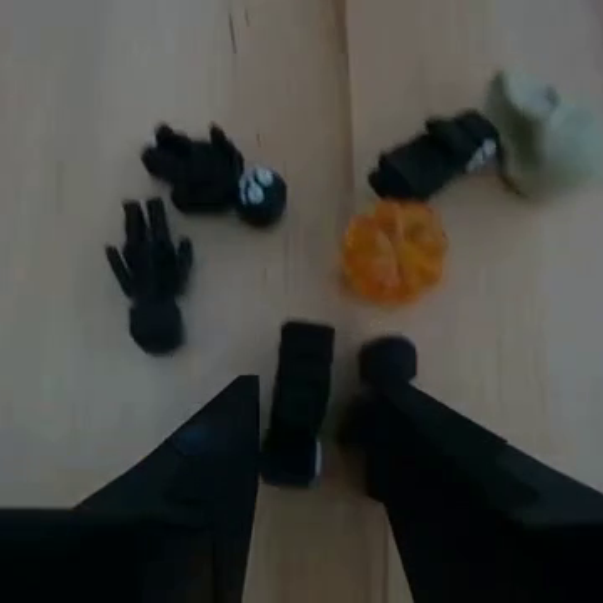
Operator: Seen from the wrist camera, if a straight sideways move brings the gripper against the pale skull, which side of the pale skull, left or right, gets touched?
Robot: left
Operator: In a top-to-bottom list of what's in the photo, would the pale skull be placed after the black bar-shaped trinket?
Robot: no
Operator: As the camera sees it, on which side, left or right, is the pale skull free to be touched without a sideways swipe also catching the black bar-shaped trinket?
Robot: right
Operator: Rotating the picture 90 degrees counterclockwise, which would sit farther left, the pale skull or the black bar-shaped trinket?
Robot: the pale skull
